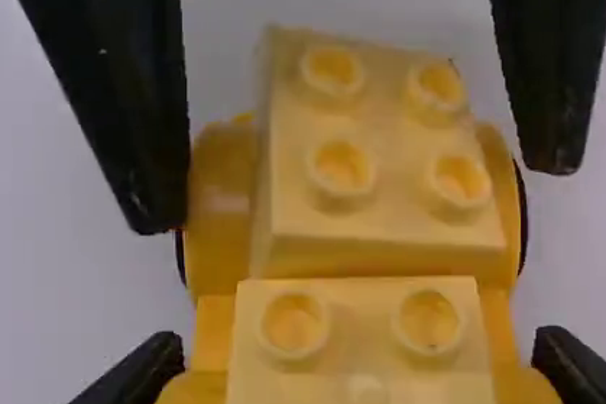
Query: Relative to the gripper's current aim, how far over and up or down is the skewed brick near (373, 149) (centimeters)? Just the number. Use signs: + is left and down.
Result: (-0.1, -3.9)
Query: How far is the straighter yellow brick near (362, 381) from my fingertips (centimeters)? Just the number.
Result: 3.0
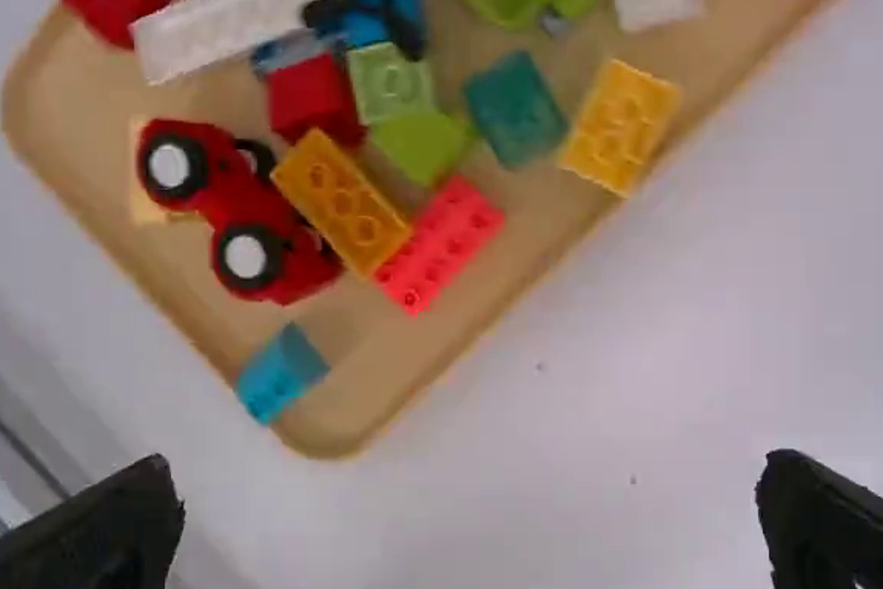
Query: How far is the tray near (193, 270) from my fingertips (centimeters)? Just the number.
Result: 26.2
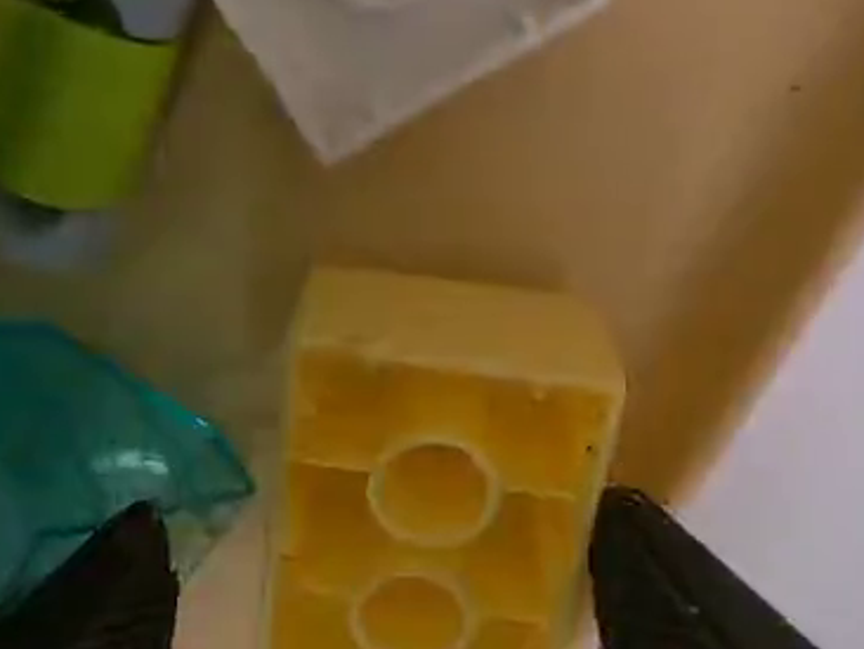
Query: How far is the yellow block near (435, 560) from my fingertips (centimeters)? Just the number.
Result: 0.5
